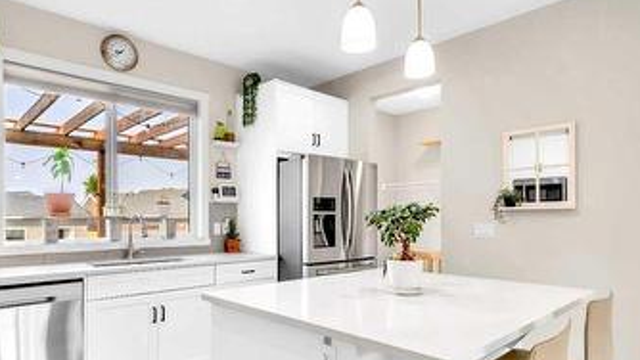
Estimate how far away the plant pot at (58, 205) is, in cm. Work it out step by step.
Edges: (45, 203), (74, 203)
Real size ≈ 20.6 cm
Size in the image = 74 - 45 = 29 px
Focal length ≈ 430 px
Depth = focal length · real size / size in the image = 430 · 20.6 / 29 = 305.4 cm
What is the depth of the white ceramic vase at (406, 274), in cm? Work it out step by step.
Edges: (384, 276), (423, 276)
Real size ≈ 16.0 cm
Size in the image = 423 - 384 = 39 px
Depth = focal length · real size / size in the image = 430 · 16.0 / 39 = 176.4 cm
